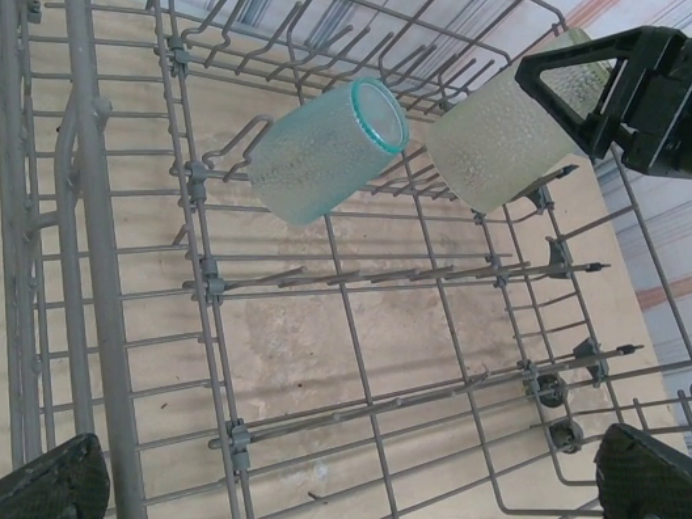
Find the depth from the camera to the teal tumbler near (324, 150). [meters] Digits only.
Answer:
0.333
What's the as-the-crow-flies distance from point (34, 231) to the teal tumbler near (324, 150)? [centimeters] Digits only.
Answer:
19.1
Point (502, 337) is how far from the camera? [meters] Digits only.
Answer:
0.547
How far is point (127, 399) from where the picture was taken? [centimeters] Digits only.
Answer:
10.6
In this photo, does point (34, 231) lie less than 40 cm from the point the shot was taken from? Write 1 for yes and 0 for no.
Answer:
1
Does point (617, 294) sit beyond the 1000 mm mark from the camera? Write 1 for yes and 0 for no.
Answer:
0
